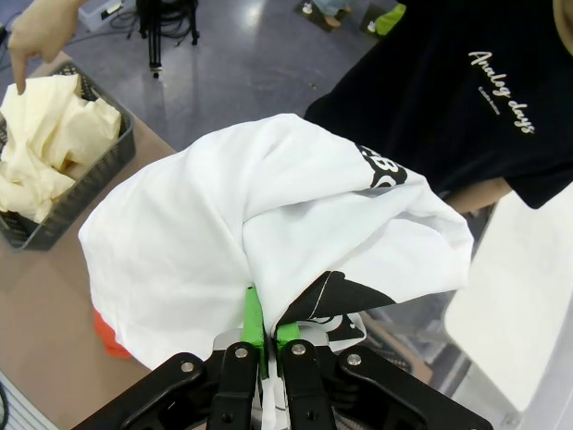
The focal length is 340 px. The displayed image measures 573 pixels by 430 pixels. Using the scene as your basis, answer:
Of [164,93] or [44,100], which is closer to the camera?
[44,100]

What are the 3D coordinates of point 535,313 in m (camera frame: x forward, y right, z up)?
(0.845, 0.804, -0.313)

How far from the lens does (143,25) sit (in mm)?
1479

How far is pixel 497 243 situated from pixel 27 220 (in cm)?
115.9

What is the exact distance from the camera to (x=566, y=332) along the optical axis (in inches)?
47.85

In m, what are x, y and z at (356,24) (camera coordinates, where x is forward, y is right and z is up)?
(1.997, 0.472, 1.287)

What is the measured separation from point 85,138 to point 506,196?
3.592ft

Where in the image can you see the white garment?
[268,217]

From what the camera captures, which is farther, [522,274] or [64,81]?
[522,274]

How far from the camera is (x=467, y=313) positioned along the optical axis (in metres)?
0.77

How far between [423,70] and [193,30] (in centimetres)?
145.0

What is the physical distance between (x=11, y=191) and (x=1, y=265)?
189 millimetres

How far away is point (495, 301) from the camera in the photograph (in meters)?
0.80

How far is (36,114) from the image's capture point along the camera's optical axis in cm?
42.0

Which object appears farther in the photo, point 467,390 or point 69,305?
point 467,390

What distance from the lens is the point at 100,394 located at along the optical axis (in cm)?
50.7

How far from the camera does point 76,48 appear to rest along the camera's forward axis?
4.762ft

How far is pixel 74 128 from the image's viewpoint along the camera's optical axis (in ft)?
1.51
